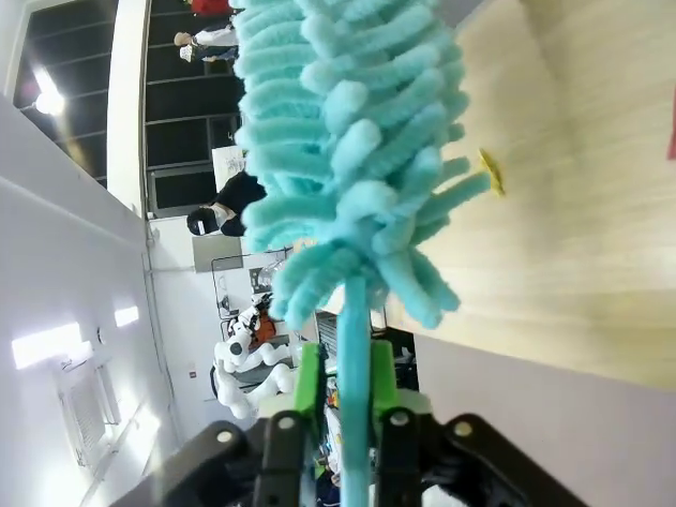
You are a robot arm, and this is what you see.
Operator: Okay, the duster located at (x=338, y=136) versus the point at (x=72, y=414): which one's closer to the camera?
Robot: duster located at (x=338, y=136)
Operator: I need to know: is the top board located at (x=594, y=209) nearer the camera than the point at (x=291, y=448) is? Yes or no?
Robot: No.
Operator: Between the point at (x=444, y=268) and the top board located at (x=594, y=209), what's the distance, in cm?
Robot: 13.7
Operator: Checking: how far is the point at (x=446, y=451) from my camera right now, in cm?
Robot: 8.7
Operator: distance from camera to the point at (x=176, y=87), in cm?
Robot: 501.3
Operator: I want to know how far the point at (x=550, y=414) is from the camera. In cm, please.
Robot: 57.6
